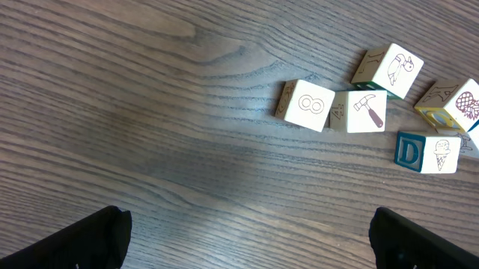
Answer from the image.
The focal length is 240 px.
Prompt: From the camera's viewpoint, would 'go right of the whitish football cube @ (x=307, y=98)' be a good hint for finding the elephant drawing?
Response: yes

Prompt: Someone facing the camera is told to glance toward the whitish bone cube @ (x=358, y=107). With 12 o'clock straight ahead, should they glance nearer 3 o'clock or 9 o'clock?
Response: 9 o'clock

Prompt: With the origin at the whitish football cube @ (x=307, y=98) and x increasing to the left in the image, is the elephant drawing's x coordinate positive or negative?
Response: negative

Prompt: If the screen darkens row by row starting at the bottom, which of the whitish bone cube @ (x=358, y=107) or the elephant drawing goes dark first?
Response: the whitish bone cube

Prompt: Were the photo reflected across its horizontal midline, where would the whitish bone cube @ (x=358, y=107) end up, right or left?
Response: right

